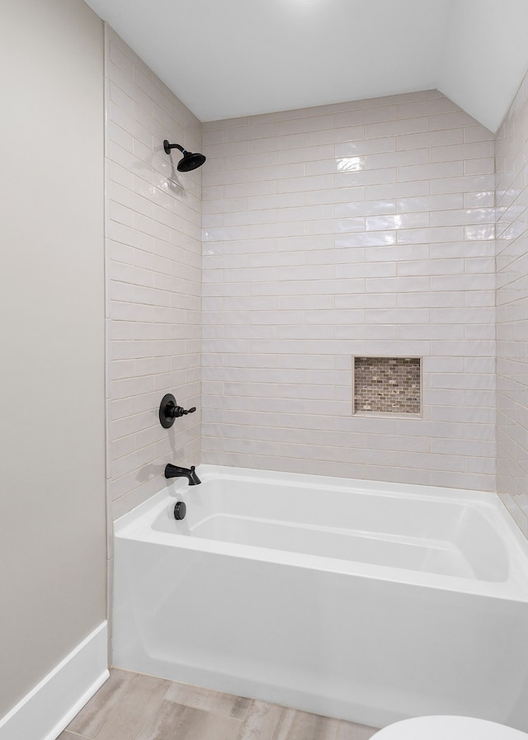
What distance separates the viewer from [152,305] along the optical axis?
2.19m

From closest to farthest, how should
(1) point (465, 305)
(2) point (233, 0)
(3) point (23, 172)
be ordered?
(3) point (23, 172)
(2) point (233, 0)
(1) point (465, 305)

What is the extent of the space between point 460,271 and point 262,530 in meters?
1.77

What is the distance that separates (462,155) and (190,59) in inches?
56.4

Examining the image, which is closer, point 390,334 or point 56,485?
point 56,485

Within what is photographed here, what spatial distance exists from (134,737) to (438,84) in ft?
10.3

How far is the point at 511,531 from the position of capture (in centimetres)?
193

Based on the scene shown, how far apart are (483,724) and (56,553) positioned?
4.60 ft

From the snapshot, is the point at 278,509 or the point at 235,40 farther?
the point at 278,509

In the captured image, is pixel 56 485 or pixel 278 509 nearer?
pixel 56 485

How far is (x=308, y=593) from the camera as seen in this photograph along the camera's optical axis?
165 centimetres

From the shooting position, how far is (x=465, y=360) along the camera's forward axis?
7.64ft

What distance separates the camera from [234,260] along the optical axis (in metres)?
2.69

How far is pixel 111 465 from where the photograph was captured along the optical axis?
75.2 inches

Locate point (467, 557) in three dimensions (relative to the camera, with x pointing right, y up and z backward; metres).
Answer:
(0.99, -0.91, -2.16)

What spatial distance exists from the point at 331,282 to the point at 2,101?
168 centimetres

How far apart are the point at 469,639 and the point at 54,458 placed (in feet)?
5.11

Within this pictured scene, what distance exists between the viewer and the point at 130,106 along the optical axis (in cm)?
202

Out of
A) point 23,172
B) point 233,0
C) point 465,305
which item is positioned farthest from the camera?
point 465,305

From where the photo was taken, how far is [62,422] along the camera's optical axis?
5.37ft

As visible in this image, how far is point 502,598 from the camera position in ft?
4.80

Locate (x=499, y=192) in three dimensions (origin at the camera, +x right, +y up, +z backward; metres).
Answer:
(1.14, 0.86, -2.16)

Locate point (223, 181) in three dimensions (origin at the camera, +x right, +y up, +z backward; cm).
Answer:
(-25, 114, -270)
